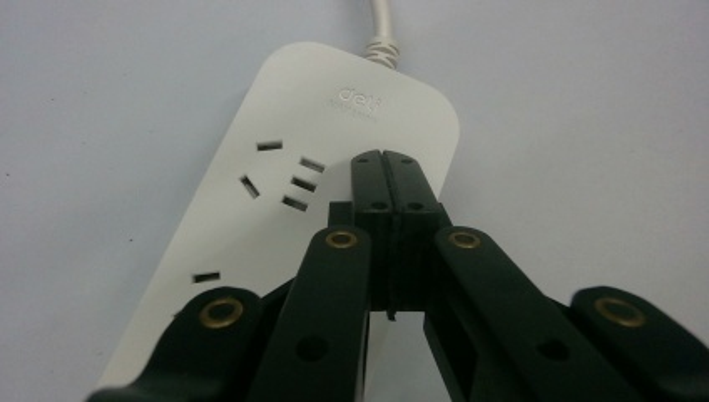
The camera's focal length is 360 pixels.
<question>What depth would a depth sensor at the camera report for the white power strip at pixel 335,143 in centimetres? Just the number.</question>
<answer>11.2</answer>
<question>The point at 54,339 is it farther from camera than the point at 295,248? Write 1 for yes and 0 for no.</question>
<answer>1</answer>
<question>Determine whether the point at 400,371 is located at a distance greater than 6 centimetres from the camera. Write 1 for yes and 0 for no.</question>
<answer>1</answer>
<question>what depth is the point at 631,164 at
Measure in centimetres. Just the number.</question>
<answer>15.0</answer>
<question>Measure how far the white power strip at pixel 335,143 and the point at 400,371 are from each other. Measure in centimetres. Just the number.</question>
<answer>8.3</answer>
